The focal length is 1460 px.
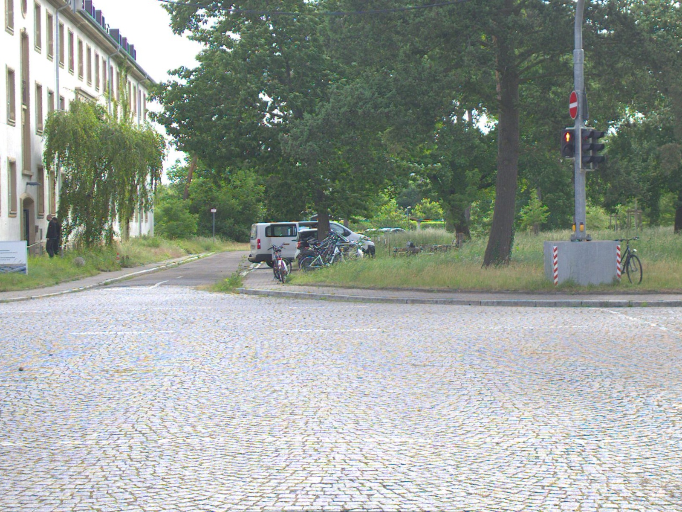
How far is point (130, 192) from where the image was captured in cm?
6085

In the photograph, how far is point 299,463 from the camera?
30.5ft

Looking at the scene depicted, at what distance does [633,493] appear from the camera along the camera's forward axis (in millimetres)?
8271

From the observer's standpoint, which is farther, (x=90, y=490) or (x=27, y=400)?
(x=27, y=400)

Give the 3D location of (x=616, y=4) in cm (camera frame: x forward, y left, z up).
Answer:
(3396, -641, 582)

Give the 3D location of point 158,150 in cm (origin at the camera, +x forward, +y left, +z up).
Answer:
(6094, 760, 436)

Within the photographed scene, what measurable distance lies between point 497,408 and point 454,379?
240 centimetres

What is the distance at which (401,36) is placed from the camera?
38043 mm

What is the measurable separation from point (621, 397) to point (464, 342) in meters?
6.17

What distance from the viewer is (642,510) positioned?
26.3 feet

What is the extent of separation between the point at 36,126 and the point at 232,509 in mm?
52187

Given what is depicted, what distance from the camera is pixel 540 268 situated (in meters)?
38.5

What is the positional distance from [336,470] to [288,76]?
4499 centimetres

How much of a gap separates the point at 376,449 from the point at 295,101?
39.9 meters

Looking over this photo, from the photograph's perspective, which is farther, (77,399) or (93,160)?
(93,160)

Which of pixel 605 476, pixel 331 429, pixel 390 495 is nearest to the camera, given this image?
pixel 390 495

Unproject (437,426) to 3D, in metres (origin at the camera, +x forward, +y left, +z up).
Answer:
(11.00, -0.73, -1.27)

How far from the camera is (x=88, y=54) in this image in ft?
236

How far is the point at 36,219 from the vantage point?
57669 millimetres

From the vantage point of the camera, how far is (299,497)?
804 cm

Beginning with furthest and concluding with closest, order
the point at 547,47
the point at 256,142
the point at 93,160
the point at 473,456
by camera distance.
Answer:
the point at 93,160, the point at 256,142, the point at 547,47, the point at 473,456

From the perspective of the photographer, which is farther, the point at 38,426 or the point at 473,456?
the point at 38,426

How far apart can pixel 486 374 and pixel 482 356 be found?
233 centimetres
